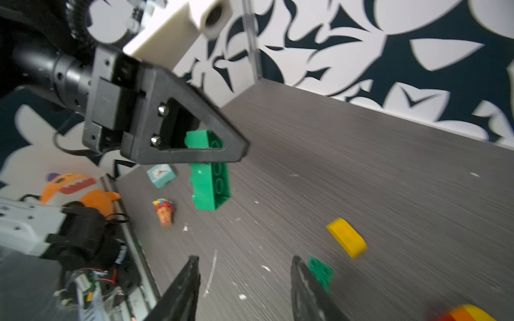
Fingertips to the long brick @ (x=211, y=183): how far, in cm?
about 6.3 cm

